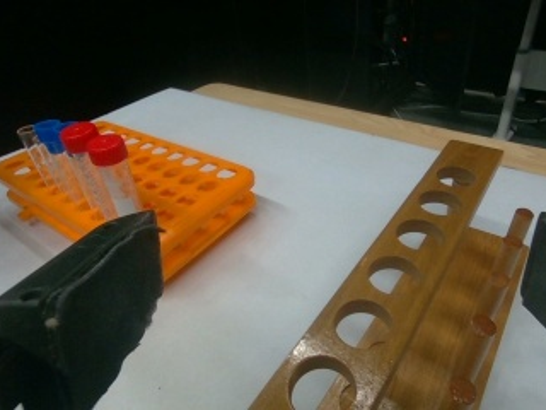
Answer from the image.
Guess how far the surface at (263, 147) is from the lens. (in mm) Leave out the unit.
450
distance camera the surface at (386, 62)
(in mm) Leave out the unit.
1758
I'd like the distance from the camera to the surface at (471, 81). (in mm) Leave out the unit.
1913
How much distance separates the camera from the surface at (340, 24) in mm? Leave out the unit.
1434
